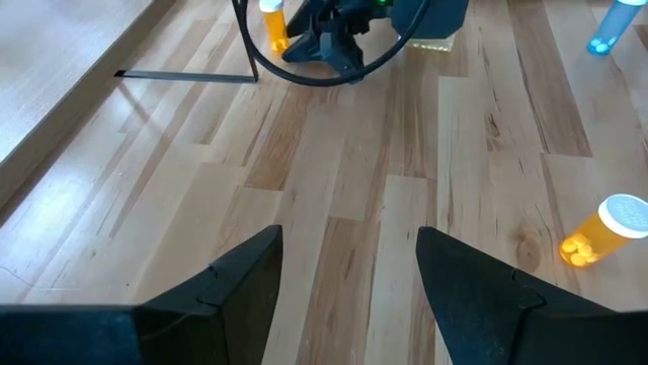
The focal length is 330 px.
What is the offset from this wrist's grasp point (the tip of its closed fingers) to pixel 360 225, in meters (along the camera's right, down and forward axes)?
(0.018, 0.014, 0.158)

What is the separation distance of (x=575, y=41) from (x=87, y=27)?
475 millimetres

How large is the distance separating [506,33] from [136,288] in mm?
475

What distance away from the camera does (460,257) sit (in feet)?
0.268

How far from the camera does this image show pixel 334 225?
0.269 m

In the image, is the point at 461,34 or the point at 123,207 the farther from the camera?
the point at 461,34

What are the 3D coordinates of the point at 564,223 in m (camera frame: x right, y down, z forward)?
(0.186, 0.030, 0.253)

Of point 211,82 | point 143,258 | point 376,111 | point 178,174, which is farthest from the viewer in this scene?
point 211,82

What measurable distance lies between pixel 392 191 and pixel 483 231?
0.078 meters

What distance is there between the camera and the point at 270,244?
0.290 feet

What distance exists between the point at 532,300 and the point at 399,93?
1.035 ft

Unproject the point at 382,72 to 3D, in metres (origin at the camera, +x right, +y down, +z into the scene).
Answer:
(0.064, -0.128, 0.373)

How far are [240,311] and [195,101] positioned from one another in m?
0.355

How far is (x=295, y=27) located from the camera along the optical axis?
0.385 m

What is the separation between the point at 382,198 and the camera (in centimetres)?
28.0

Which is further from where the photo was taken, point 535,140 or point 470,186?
point 535,140

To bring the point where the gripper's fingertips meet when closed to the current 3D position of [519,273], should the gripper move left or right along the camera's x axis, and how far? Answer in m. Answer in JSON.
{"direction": "right", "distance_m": 0.034}

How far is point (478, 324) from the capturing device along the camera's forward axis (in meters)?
0.073

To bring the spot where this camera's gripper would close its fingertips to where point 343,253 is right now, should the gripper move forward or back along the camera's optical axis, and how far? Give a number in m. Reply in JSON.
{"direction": "forward", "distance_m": 0.145}

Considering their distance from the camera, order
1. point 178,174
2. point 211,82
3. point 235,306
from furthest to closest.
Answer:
point 211,82 → point 178,174 → point 235,306

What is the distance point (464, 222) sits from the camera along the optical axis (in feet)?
0.856

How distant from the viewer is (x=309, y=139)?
1.066 feet

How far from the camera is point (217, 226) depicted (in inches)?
10.94

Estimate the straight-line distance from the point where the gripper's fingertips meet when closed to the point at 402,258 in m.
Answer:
0.152

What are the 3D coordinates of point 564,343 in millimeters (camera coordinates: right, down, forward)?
(38, 25, 51)

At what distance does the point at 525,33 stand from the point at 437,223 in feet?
0.961

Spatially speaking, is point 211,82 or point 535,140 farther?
point 211,82
